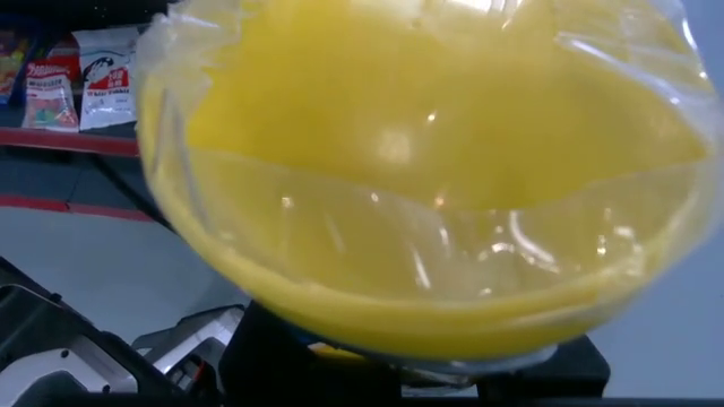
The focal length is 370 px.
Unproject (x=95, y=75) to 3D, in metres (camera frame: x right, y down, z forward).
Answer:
(-0.563, -0.280, 0.790)

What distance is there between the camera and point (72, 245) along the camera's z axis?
1.211 m

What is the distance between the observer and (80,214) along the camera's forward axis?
4.050 feet

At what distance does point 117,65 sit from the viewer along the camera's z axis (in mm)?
791

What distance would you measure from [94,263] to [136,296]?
0.621ft

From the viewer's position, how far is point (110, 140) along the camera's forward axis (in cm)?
79.3

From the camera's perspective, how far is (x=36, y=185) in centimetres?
122.3

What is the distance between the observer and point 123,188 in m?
1.199

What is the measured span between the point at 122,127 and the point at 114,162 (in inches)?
20.75

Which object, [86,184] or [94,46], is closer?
[94,46]

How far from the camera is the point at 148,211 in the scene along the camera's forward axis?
3.829ft

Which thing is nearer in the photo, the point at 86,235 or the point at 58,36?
the point at 58,36

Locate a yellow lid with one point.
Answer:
(430, 170)

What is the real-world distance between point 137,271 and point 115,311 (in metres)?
0.130

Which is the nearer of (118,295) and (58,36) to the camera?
(58,36)

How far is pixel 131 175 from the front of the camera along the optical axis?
1.204m

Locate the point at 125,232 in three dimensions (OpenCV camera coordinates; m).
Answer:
(-0.765, 0.087, 1.210)

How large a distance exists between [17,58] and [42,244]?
660 mm
